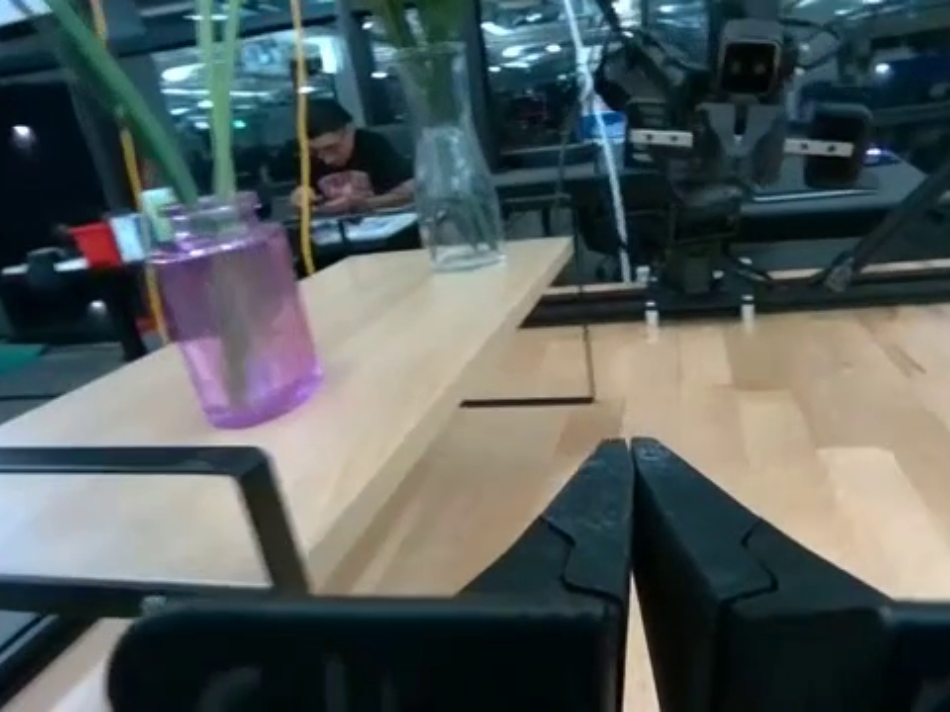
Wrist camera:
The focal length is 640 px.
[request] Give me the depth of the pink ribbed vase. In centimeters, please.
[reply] 22.9
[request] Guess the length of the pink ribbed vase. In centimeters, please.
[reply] 8.3
